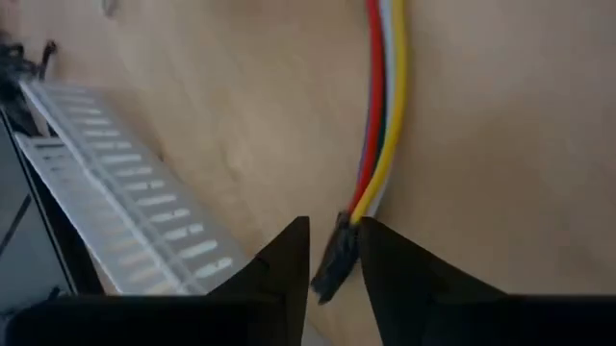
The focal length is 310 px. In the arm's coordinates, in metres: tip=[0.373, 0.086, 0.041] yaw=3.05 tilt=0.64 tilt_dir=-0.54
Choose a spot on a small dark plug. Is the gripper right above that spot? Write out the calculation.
Small dark plug: pixel (331, 259)
Where the gripper would land: (378, 212)
Gap right in the picture ≈ -0.017 m
Gap up in the picture ≈ -0.023 m
Picture right, in the arm's axes = (cos(yaw), sin(yaw)) = (cos(3.05), sin(3.05)) = (-0.996, 0.091)
Picture up, in the arm's axes = (-sin(yaw), cos(yaw)) = (-0.091, -0.996)
Move = gap right × picture right + gap up × picture up = -0.017 × (-0.996, 0.091) + (-0.023) × (-0.091, -0.996) = (0.019, 0.021) m
New position = tip + move = (0.373, 0.086) + (0.019, 0.021) = (0.392, 0.107) m
Length of the move = √(0.019² + 0.021²) = 0.028 m
Lined up (within 0.02 m)? 0.028 ≥ 0.02, so no
